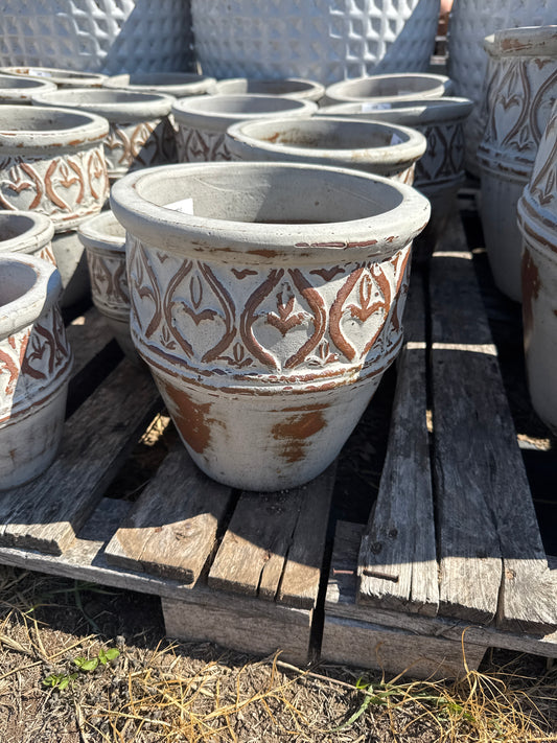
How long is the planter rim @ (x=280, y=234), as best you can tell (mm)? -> 337 mm.
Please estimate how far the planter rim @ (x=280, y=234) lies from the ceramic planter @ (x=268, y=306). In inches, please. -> 3.3 in.
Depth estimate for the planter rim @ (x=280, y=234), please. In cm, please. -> 88.7 cm.
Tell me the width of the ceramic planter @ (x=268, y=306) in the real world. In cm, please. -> 37.4 cm.
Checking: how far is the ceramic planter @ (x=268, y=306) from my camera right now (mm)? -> 929 mm.
